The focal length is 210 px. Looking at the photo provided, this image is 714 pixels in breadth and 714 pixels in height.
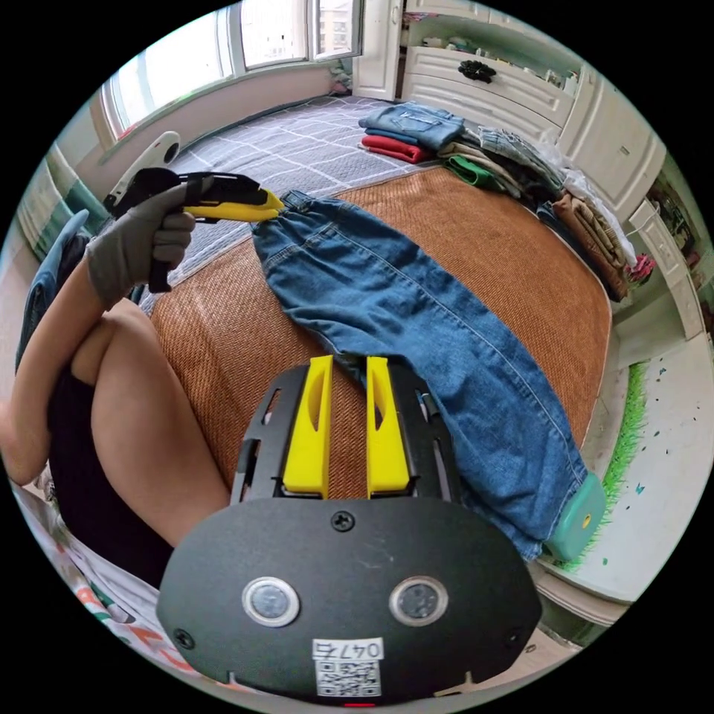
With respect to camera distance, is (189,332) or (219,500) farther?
(189,332)

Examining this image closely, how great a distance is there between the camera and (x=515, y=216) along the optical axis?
0.389 m

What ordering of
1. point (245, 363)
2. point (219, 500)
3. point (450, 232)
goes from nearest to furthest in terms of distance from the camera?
point (219, 500)
point (245, 363)
point (450, 232)

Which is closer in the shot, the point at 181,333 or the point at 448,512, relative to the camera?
the point at 448,512

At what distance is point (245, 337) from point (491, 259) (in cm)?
45.3

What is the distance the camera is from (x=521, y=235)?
36.7cm

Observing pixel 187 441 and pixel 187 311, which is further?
pixel 187 311

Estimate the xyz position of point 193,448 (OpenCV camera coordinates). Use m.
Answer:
(-0.195, 0.100, 0.187)

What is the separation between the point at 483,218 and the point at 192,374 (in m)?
0.656

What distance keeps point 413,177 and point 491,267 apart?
34.1 centimetres

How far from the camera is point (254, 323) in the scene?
26.9 centimetres

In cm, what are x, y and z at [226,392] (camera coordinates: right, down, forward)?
(-17.0, 3.7, 23.3)

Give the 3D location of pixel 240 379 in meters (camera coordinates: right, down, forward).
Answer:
(-0.152, 0.021, 0.241)

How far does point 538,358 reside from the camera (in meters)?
0.267

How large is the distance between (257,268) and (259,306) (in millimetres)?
78

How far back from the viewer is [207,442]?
0.216m

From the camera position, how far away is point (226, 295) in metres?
0.282

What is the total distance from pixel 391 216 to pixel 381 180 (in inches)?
7.02

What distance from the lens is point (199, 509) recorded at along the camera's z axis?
146 millimetres

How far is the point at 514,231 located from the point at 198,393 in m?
0.718

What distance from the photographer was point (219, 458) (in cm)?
21.1

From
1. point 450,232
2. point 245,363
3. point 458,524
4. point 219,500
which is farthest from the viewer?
point 450,232

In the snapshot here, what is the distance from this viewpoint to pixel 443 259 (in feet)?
1.047
